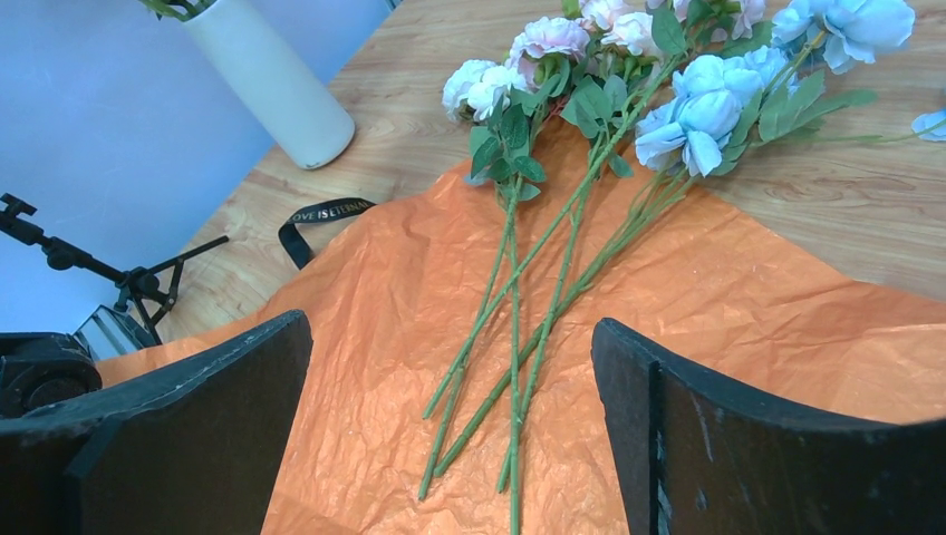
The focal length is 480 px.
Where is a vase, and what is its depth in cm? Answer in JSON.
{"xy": [287, 99], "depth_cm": 57.3}
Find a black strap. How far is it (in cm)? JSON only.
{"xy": [339, 208], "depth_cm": 55.6}
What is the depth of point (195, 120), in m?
0.707
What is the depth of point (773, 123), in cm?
33.4
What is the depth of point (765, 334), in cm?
29.0
